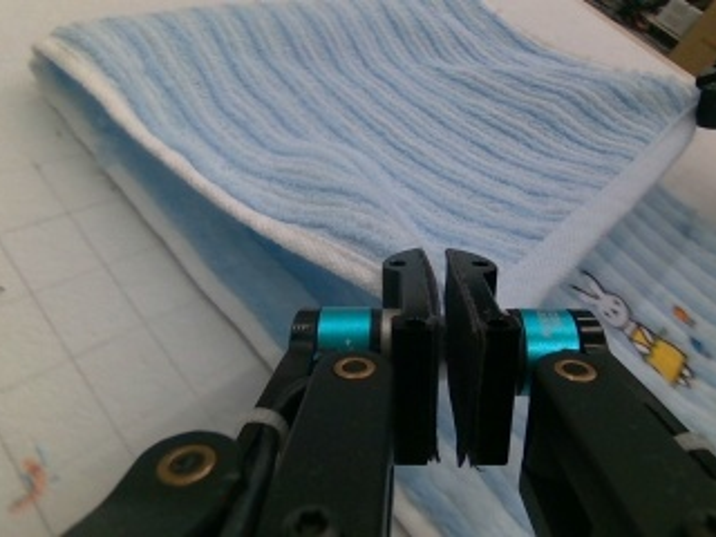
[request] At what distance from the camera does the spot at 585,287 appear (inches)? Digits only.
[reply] 8.1
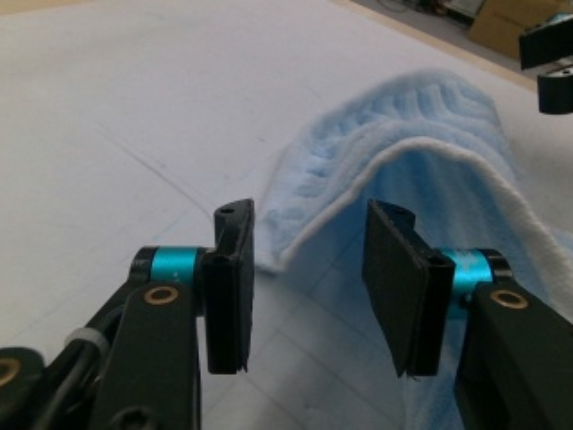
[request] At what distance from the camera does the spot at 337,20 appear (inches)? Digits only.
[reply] 14.9
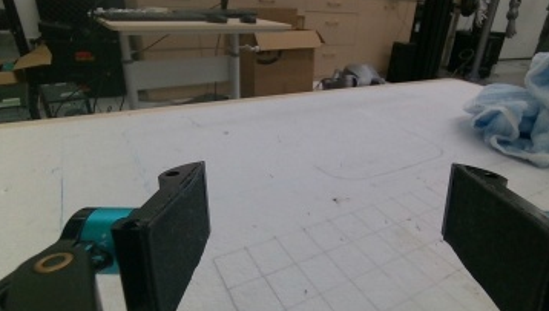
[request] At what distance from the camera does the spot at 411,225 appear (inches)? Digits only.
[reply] 8.4
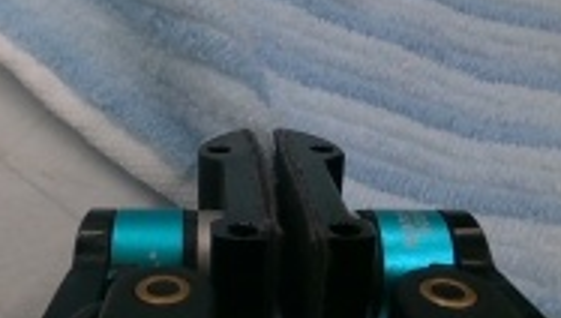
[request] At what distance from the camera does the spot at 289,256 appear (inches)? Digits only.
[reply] 3.3
